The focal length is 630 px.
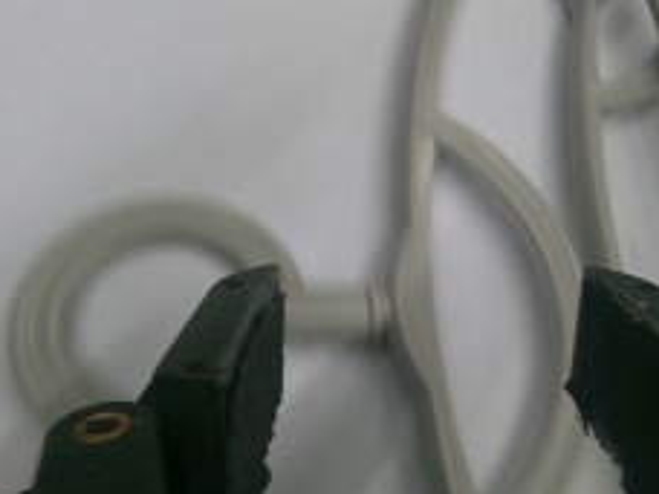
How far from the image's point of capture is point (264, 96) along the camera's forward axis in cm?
19.0

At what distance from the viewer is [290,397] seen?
0.494 feet

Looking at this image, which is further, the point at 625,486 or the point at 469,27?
the point at 469,27

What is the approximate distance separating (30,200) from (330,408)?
9.3cm

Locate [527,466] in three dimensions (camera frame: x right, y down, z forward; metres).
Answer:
(0.048, 0.053, 0.147)

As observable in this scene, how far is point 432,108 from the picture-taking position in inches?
7.56

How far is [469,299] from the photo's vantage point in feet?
0.55

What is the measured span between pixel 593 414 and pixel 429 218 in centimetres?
9.3

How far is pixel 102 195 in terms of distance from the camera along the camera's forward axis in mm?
170

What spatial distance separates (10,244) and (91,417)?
106 millimetres

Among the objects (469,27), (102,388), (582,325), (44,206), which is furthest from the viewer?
(469,27)

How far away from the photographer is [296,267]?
16.5 cm

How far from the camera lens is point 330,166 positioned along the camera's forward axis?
18.1 centimetres

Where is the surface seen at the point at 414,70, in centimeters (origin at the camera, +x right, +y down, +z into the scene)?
(2.7, -5.6, 20.0)

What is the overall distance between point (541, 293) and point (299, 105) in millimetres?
89

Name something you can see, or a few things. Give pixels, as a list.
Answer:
- hanger hook (128, 293)

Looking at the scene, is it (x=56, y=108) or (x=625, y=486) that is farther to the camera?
(x=56, y=108)

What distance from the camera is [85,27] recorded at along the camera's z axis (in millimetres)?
194
